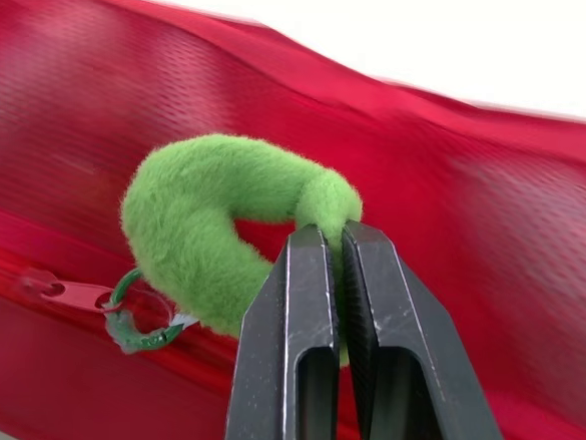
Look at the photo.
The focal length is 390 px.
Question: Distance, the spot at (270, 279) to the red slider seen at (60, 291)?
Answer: 8.9 cm

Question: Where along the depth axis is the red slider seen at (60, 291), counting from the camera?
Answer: 12.3 cm

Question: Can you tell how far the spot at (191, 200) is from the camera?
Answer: 9.7 cm

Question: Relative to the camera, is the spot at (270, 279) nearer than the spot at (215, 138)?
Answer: yes

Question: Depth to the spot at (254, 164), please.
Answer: 10.5 cm

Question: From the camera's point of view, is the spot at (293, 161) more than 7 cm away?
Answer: yes

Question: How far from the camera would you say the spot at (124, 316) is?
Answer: 11.3 cm

